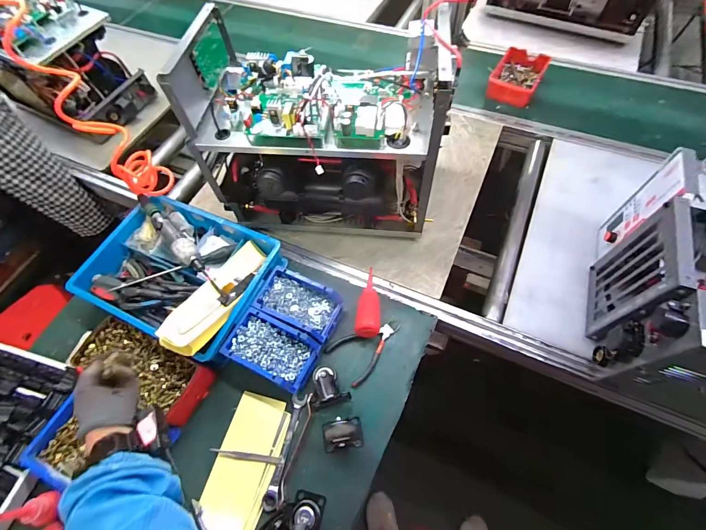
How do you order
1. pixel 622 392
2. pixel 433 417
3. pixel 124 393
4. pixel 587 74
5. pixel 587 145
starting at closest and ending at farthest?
pixel 124 393 → pixel 622 392 → pixel 587 145 → pixel 587 74 → pixel 433 417

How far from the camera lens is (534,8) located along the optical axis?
47.62 inches

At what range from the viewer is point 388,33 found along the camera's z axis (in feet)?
3.634

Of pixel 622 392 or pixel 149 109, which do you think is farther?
pixel 149 109

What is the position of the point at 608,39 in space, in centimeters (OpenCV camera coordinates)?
(88.3, -77.8, 117.7)

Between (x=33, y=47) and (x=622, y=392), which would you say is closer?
(x=622, y=392)

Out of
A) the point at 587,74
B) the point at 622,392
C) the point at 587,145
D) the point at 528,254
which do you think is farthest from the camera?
the point at 587,74

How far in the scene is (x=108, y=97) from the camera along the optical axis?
1022 millimetres

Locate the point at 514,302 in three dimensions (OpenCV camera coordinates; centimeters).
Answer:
(35.7, 8.2, 75.2)

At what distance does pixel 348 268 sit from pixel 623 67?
1.114m

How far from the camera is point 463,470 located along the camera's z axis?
1314 millimetres

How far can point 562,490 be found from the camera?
111.2 cm

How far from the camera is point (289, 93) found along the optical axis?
2.189 feet

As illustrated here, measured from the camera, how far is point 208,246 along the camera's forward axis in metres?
0.749

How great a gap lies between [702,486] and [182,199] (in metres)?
1.740

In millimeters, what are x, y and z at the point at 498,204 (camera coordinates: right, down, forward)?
(781, -323, 1831)

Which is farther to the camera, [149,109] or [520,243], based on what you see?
[149,109]

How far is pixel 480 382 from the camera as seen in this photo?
1.354 metres

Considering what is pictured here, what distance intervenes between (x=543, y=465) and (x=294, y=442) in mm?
1004

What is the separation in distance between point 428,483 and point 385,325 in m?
0.991

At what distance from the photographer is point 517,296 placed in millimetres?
759

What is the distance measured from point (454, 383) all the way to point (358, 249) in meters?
0.877

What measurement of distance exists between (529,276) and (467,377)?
0.749 meters
